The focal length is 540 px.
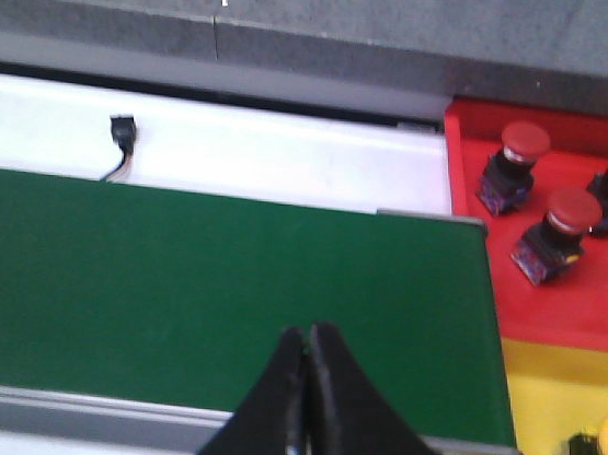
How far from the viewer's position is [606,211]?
1.446ft

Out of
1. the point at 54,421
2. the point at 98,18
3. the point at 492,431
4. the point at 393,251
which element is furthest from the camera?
the point at 98,18

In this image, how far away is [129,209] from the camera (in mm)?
365

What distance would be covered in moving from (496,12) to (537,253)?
23.8cm

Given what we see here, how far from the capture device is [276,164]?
1.637 ft

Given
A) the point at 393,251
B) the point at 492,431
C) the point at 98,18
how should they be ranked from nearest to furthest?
the point at 492,431, the point at 393,251, the point at 98,18

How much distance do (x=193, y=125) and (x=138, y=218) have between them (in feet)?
0.614

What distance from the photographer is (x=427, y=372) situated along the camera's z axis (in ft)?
1.015

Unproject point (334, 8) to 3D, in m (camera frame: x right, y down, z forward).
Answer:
(0.028, -0.199, 0.489)

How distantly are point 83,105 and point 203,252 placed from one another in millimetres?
271

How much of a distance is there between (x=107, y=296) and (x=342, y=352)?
259mm

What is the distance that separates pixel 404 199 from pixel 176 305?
0.789ft

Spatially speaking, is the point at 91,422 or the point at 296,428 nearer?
the point at 296,428

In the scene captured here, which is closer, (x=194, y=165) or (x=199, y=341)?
(x=199, y=341)

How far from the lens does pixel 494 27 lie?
489 millimetres

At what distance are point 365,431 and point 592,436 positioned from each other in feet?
0.985

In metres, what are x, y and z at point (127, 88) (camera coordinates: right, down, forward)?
(-0.179, -0.142, 0.550)

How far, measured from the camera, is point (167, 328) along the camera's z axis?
31.5cm

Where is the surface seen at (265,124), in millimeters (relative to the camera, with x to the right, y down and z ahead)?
(-38, -103, 533)

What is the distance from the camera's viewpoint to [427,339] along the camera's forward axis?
1.057 feet

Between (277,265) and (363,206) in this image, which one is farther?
(363,206)

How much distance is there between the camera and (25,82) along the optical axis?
1.786 feet

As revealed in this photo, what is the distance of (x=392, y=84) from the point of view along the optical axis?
494mm
